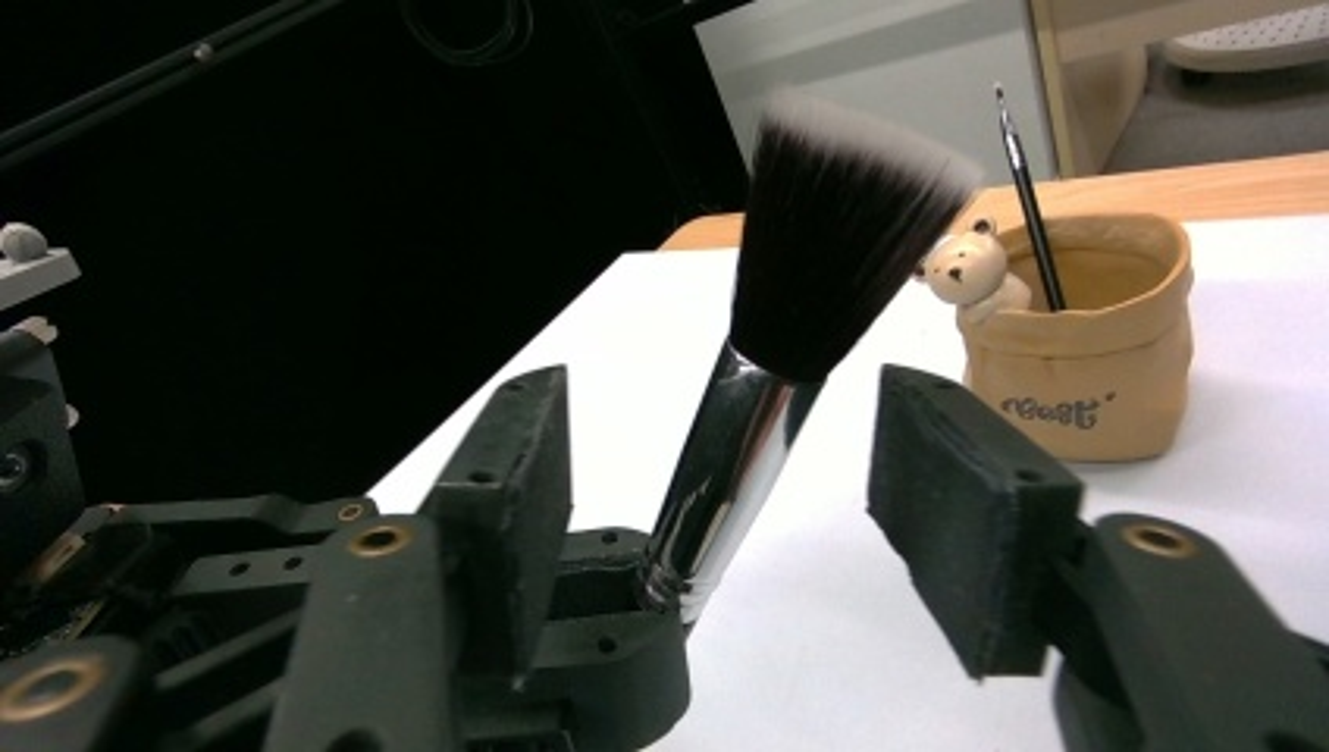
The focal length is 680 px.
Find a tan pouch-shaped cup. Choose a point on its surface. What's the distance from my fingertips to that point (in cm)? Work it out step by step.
Where the fingertips would meet: pixel (716, 415), depth ≈ 11.2 cm
Tan pouch-shaped cup: pixel (1076, 368), depth ≈ 24.0 cm
Forward = object depth − fingertip depth = 24.0 − 11.2 = 12.8 cm
Right of the fingertips ≈ 13.8 cm
Down from the fingertips ≈ -0.9 cm
Total distance = √(forward² + right² + down²) = √(12.8² + 13.8² + (-0.9)²) = 18.8 cm
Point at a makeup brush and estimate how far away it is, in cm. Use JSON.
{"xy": [860, 192], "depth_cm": 7.6}
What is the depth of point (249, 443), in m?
1.151
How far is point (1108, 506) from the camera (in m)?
0.253
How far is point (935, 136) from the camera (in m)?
1.475
